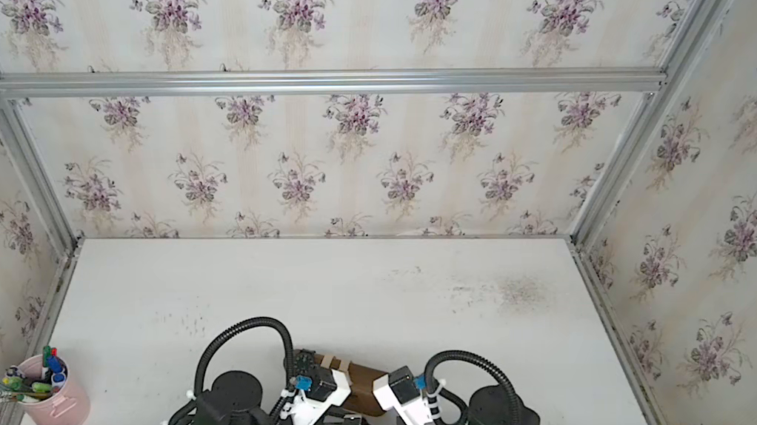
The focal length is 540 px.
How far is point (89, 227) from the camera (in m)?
1.219
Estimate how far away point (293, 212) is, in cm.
120.4
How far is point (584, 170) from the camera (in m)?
1.137
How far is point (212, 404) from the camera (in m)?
0.573
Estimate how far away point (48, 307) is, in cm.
115.2
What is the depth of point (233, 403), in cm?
57.7
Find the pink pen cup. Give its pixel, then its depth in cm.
(43, 384), 83.9 cm
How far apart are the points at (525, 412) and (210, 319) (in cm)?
68.0
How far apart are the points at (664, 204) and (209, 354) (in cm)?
90.7
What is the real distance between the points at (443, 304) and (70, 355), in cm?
76.3
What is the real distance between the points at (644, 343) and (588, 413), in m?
0.233
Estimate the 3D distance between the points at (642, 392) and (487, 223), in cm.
46.7
